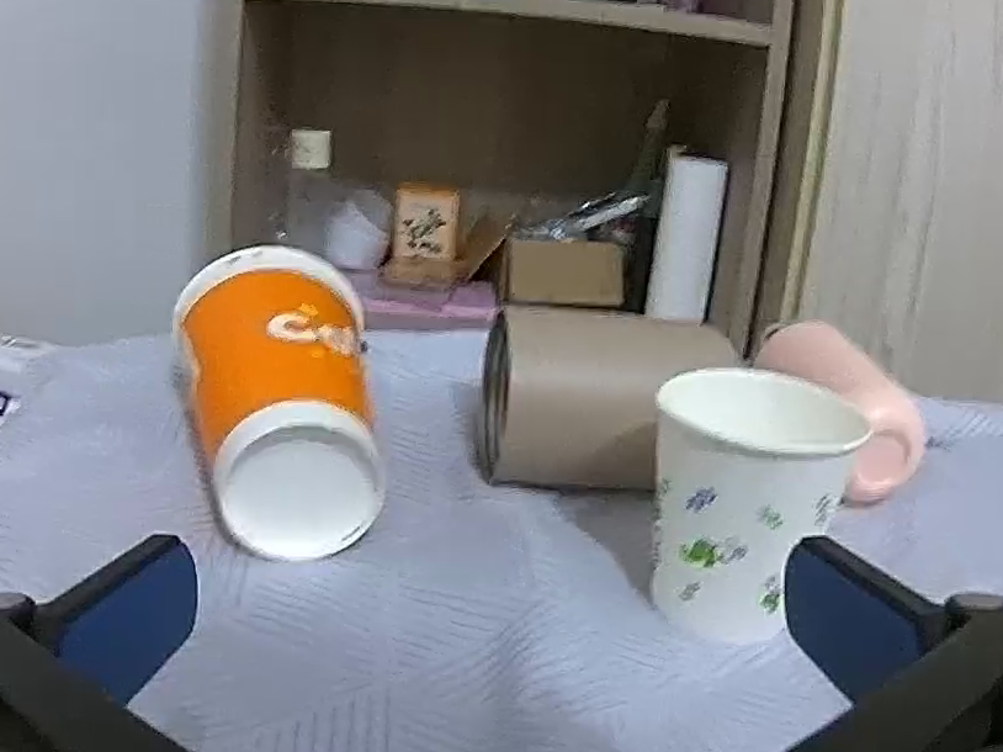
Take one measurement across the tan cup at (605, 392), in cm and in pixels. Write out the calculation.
Physical size ≈ 7.3 cm
Edge pixels: (596, 490), (613, 314)
Apparent size = √((613 − 596)² + (490 − 314)²) = 177 px
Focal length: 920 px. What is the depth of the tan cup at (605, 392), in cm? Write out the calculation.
Distance from the camera = focal length × physical size / apparent size = 920 × 7.3 / 177 = 37.9 cm
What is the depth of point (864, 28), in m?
0.682
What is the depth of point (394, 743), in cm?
22.9
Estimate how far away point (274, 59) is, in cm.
87.4
